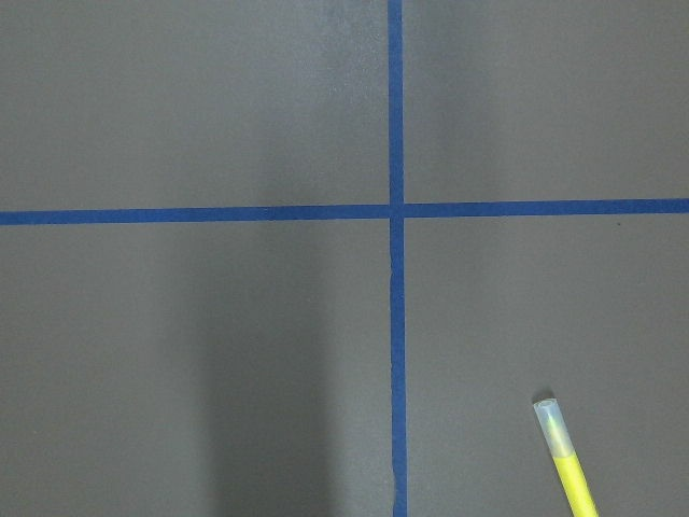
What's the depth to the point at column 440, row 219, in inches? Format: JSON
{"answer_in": 13.8}

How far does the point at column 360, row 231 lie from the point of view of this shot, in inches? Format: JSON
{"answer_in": 13.9}

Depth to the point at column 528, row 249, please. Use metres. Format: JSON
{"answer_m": 0.348}

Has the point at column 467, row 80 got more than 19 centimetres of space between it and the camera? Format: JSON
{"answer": true}

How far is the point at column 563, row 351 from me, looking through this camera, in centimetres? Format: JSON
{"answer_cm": 34.5}

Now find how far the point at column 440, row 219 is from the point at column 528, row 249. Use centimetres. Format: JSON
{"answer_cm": 6.4}

